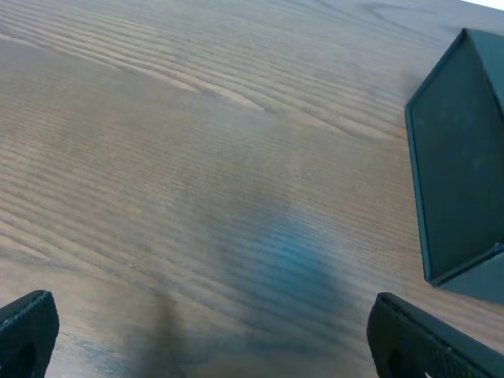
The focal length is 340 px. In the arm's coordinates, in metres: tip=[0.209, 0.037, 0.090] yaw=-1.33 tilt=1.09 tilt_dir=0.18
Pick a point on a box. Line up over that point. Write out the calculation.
Box: pixel (475, 106)
Spot straight below the gripper: (185, 368)
Gap right in the image ≈ 0.180 m
Gap up in the image ≈ 0.148 m
Image right, in the arm's axes = (cos(yaw), sin(yaw)) = (cos(-1.33), sin(-1.33)) = (0.238, -0.971)
Image up, in the arm's axes = (-sin(yaw), cos(yaw)) = (0.971, 0.238)
Move = gap right · image right + gap up · image up = 0.180 · (0.238, -0.971) + 0.148 · (0.971, 0.238) = (0.187, -0.140) m
Target = tip + move = (0.209, 0.037) + (0.187, -0.140) = (0.396, -0.103) m
Distance to move = √(0.187² + (-0.140)²) = 0.234 m
Lined up already (within 0.02 m)? 0.234 ≥ 0.02, so no
